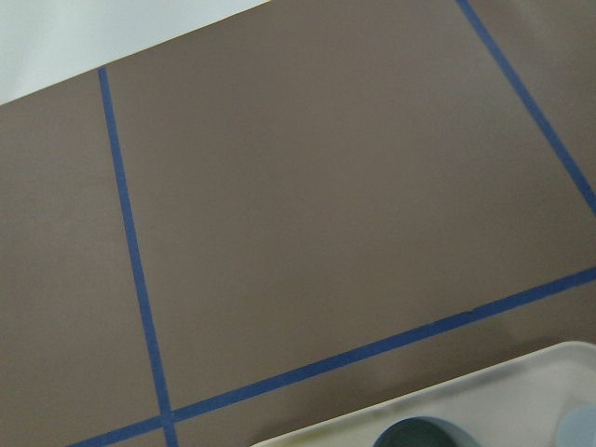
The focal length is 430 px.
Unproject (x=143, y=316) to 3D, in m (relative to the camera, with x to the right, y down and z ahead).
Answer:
(-0.142, 0.083, 0.399)

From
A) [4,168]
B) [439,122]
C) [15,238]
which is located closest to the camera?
[439,122]

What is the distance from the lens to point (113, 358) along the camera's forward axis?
39.0 cm

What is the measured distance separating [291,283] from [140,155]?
0.217 m

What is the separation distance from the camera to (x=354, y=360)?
355 millimetres

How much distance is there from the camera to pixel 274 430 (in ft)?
1.140

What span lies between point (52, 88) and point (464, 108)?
0.463m

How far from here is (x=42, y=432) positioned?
37.9 centimetres

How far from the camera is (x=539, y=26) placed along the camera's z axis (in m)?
0.428

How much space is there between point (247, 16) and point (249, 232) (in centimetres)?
26.3

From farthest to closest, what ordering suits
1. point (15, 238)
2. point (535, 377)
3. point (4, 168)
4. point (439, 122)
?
point (4, 168)
point (15, 238)
point (439, 122)
point (535, 377)

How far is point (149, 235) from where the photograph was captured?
425mm

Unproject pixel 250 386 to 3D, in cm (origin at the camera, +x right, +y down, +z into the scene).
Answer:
(-4.0, 13.4, 36.3)

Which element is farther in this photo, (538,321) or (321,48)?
(321,48)

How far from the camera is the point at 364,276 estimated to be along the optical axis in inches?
14.83

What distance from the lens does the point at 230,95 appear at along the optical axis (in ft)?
1.523

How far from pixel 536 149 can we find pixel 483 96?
0.071m

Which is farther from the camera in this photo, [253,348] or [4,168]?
[4,168]

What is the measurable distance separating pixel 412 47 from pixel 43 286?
44.1cm

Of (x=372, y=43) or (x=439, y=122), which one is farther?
(x=372, y=43)

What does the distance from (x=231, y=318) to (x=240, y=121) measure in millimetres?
203

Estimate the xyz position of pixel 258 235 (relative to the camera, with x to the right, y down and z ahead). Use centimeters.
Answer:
(-3.8, 0.9, 40.6)

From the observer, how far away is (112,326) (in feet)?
1.313
